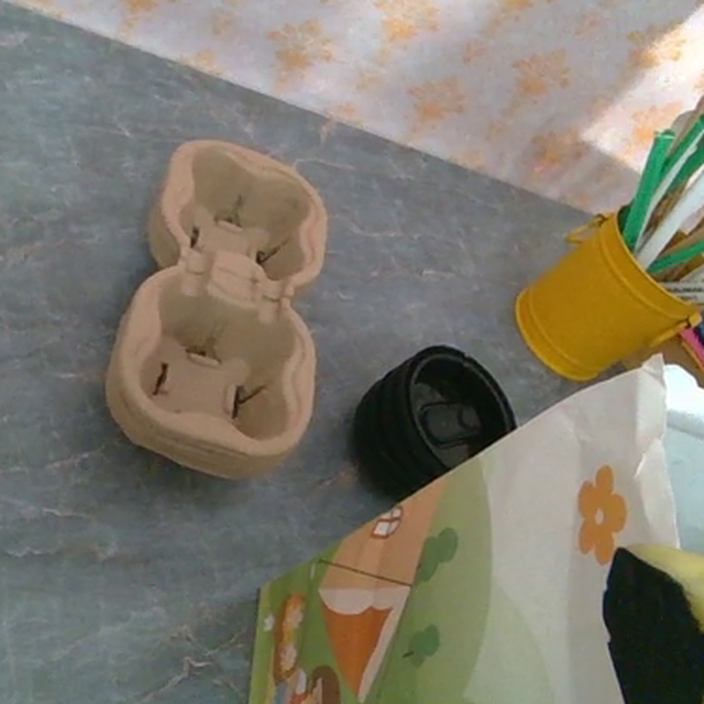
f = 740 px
1. If a robot told to pick up whichever of the brown moulded-pulp two-cup carrier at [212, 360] or the yellow cup is on the right grabbed the wrong one, which did it grab?
the brown moulded-pulp two-cup carrier
2. Approaching the yellow cup to sweep it apart from the brown moulded-pulp two-cup carrier: come at it from the left or right, in camera terms?
left
